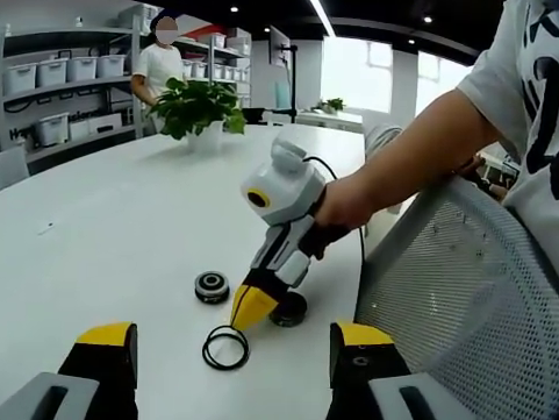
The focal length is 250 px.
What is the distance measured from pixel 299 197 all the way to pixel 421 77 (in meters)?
5.99

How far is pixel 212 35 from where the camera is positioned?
2.99 metres

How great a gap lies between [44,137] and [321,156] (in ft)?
7.37

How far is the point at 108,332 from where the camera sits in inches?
3.05

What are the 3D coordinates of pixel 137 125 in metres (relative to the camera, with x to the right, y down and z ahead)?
(-1.491, -0.932, 2.219)

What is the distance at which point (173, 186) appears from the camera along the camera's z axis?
0.58 m

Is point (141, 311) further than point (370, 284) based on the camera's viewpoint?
No

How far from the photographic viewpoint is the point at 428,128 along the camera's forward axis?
0.826ft

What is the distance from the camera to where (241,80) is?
164.28 inches

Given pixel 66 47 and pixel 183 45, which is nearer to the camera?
pixel 66 47

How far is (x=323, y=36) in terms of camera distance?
15.087 feet

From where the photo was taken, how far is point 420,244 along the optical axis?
0.29 metres

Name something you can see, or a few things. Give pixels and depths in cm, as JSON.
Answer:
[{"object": "person", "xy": [159, 59], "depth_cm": 134.4}]

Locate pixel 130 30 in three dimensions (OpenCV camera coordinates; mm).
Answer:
(-1421, -1864, 1669)

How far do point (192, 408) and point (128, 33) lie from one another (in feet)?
9.42

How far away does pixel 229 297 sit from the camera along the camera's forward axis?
0.935 feet

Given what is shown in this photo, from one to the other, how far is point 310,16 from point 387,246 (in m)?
5.31

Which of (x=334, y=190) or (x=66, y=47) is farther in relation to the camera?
(x=66, y=47)
